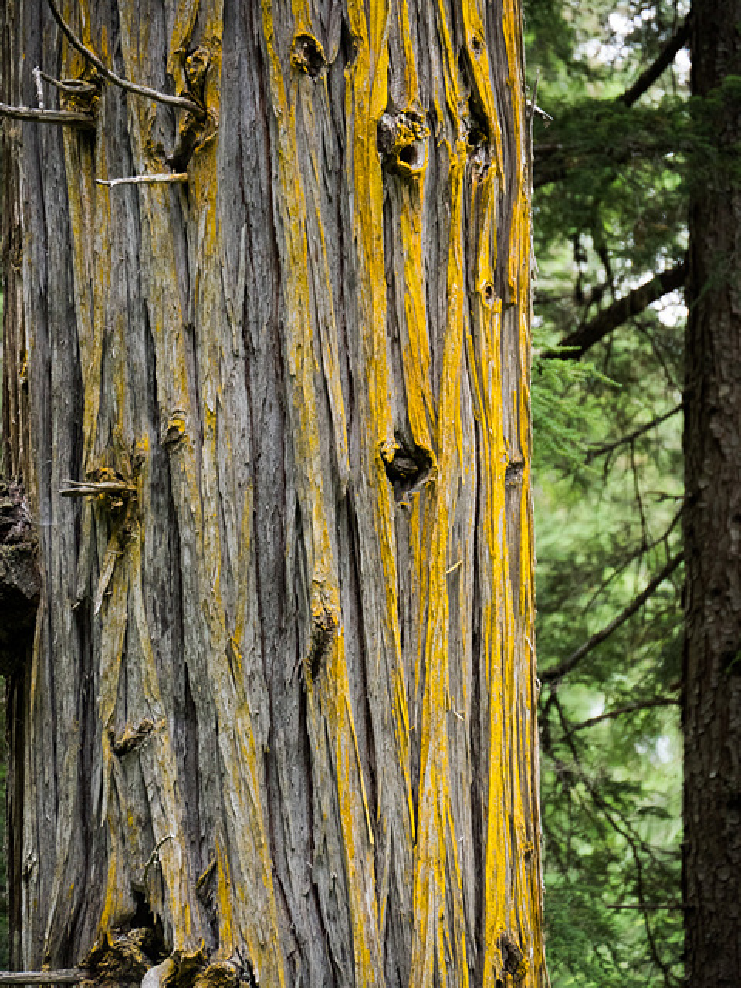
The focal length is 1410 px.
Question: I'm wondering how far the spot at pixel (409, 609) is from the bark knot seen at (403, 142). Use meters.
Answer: Somewhere around 0.52m.

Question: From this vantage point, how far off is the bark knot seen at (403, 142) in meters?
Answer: The bark knot seen at (403, 142) sits about 1.57m away.

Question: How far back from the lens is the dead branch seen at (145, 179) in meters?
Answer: About 1.53m from the camera.

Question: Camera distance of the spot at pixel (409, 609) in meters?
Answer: Looks like 1.54m.

